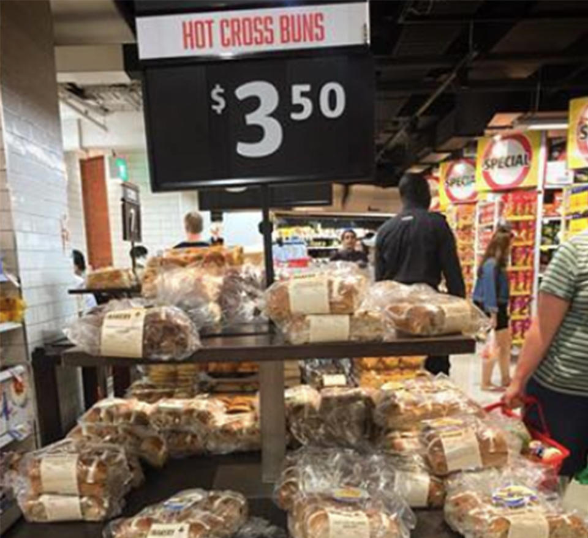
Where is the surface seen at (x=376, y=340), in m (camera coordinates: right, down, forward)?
(0.19, 0.17, 1.13)

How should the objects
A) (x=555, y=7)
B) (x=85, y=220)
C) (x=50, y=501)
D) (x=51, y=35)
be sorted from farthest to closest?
(x=85, y=220) → (x=555, y=7) → (x=51, y=35) → (x=50, y=501)

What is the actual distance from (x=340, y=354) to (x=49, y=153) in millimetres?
1760

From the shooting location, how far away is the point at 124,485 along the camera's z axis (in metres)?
1.31

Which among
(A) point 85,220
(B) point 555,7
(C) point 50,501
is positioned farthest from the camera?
(A) point 85,220

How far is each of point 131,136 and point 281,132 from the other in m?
7.44

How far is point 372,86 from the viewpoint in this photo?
123 cm

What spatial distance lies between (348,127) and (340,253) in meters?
6.09

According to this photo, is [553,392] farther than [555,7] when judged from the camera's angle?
No

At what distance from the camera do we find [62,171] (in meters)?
2.33

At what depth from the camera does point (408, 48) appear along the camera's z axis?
16.8 ft

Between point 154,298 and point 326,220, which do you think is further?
point 326,220

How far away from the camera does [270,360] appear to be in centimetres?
113

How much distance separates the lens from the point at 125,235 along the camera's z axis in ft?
11.8

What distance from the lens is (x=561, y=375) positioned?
1900 millimetres

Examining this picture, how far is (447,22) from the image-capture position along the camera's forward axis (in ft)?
14.3

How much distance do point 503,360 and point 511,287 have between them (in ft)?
4.55

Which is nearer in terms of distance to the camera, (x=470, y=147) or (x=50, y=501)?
(x=50, y=501)

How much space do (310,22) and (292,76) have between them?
136 mm

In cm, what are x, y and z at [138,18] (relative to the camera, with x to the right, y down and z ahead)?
(-39, -62, 119)

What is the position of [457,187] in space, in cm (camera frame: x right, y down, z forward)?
(302, -150, 884)

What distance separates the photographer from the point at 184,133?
4.10 feet

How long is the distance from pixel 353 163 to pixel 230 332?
0.55 metres
